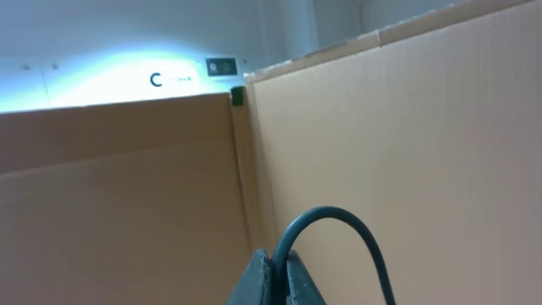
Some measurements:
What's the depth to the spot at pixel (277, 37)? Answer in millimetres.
2397 millimetres
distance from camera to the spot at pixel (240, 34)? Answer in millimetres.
2262 millimetres
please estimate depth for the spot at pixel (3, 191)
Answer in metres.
0.717 metres
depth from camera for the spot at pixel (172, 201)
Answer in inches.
35.3 inches
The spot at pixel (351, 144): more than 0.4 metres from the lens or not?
Yep
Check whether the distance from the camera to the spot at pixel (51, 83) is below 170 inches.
Yep
